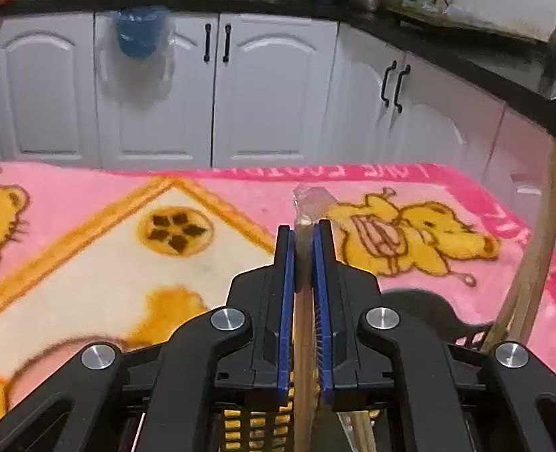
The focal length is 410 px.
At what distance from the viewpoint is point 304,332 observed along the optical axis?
118 mm

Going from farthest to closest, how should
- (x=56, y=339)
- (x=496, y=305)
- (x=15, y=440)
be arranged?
(x=496, y=305)
(x=56, y=339)
(x=15, y=440)

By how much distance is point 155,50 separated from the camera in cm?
115.1

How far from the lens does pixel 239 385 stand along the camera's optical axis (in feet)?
0.24

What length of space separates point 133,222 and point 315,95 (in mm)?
1080

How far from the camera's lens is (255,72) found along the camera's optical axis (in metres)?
1.31

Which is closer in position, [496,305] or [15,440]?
[15,440]

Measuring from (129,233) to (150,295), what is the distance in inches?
4.11

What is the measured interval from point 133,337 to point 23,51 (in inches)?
47.87

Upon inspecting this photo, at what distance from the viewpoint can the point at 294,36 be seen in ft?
4.14

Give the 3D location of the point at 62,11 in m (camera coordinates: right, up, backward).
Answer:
(-0.701, 0.639, -1.048)

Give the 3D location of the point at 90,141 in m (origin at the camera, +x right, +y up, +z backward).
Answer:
(-0.666, 0.272, -1.338)

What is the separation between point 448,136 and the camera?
80.8cm

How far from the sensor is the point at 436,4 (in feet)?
4.43

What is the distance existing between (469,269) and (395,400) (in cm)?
43.2

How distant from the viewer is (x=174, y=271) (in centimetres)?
41.4

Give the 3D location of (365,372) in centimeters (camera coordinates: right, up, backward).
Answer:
(1.6, -2.8, -7.3)

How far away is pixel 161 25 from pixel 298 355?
122.4 centimetres

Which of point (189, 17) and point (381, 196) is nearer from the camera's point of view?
point (381, 196)

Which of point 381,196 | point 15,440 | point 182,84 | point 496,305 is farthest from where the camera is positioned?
point 182,84

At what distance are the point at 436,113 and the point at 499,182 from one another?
0.25 meters

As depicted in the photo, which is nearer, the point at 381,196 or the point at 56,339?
the point at 56,339

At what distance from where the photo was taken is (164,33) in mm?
1159
